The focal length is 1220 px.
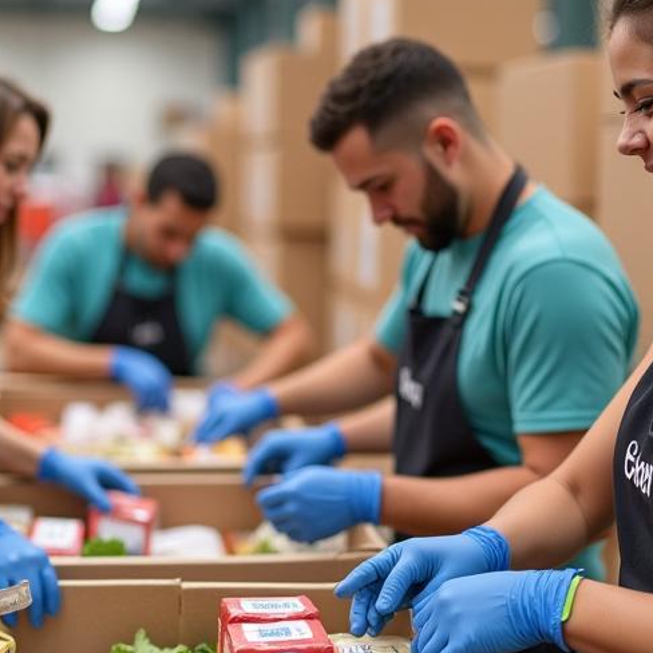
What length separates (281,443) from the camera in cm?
253

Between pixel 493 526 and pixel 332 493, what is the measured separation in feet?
1.33

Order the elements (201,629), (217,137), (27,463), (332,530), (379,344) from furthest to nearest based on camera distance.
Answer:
(217,137), (379,344), (27,463), (332,530), (201,629)

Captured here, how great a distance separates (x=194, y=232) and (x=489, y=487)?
210cm

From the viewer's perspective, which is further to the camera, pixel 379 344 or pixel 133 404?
pixel 133 404

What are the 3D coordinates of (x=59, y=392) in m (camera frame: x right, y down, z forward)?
(-0.77, 0.19, 3.47)

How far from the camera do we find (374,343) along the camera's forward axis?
302cm

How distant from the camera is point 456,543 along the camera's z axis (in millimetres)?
1681

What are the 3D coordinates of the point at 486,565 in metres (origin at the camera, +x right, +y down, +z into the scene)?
(0.22, 0.33, 1.70)

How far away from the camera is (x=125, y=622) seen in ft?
5.61

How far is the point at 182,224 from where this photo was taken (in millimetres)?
3973

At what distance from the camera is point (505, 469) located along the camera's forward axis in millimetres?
2165

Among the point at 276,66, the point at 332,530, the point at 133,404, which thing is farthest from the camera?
the point at 276,66

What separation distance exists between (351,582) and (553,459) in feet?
1.84

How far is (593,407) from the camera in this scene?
2.06m

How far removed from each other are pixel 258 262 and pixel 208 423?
4000mm

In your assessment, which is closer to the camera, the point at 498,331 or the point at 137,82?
the point at 498,331

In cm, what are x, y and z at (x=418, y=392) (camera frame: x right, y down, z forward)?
(17, 13, 237)

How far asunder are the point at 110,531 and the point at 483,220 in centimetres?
91

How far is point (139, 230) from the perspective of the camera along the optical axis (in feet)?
13.4

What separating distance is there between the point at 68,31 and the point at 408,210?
649 inches

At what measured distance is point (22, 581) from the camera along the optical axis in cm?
167

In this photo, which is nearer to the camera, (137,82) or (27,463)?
(27,463)
